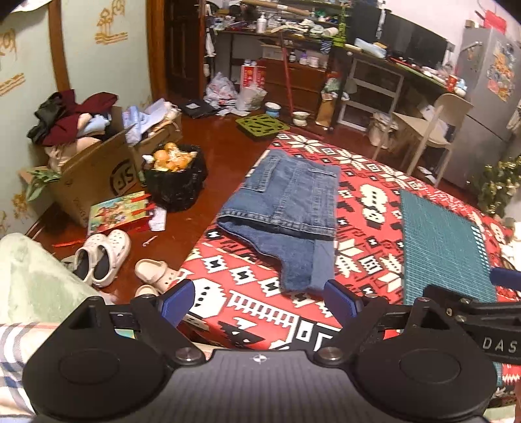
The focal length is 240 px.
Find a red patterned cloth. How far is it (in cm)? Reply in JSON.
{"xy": [260, 312], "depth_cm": 31.5}
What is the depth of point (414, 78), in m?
1.380
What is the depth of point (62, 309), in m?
0.291
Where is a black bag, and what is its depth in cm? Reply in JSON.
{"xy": [177, 182], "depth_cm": 92.3}
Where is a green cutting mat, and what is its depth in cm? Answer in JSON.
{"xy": [442, 243], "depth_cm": 43.7}
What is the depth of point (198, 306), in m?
0.310
